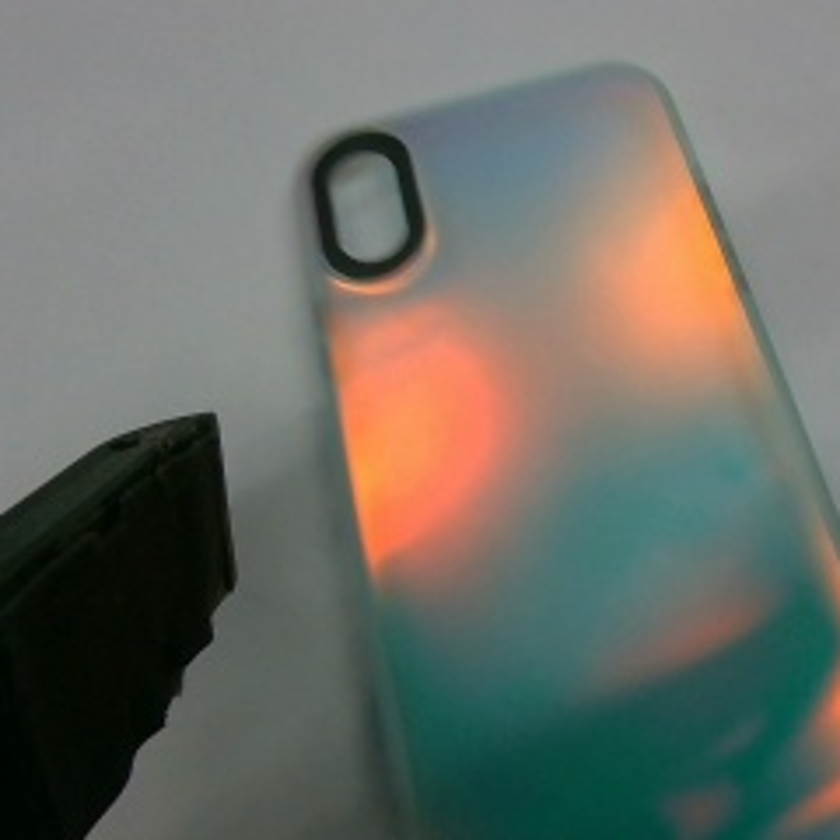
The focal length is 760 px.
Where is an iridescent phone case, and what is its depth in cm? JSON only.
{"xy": [603, 509], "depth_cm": 12.8}
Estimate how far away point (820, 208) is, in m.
0.144
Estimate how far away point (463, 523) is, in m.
0.129
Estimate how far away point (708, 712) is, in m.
0.116
